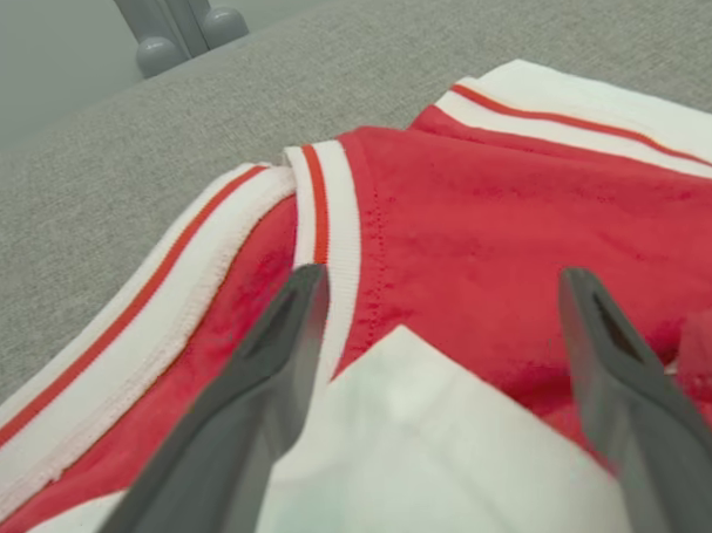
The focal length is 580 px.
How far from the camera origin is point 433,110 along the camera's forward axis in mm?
189

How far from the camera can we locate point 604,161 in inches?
5.93

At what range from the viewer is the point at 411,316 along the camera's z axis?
13.5 centimetres

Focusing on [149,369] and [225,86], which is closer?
[149,369]

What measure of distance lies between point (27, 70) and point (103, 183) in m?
0.376

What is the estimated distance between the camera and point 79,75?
539mm

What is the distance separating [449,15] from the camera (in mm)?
248

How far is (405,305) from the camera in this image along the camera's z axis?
13.7 centimetres

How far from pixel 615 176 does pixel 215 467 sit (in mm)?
121

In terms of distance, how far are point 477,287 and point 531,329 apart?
17 millimetres

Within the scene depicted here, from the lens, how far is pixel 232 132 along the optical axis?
0.738ft

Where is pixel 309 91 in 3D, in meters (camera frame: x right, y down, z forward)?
(-0.018, -0.070, 0.231)

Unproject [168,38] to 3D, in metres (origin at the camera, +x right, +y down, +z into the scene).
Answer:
(-0.175, -0.217, 0.556)

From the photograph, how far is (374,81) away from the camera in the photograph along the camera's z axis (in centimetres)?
22.5

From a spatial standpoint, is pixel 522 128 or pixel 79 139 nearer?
pixel 522 128

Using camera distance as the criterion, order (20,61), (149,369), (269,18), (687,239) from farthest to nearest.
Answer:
1. (269,18)
2. (20,61)
3. (149,369)
4. (687,239)

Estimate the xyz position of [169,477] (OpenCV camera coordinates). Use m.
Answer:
(-0.021, 0.024, 0.069)

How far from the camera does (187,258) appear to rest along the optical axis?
0.534 ft

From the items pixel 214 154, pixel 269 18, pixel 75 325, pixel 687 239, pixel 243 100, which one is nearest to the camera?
pixel 687 239

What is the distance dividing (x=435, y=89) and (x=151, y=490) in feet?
0.585

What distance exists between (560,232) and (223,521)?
0.342 ft

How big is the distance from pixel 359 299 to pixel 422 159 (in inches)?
1.81
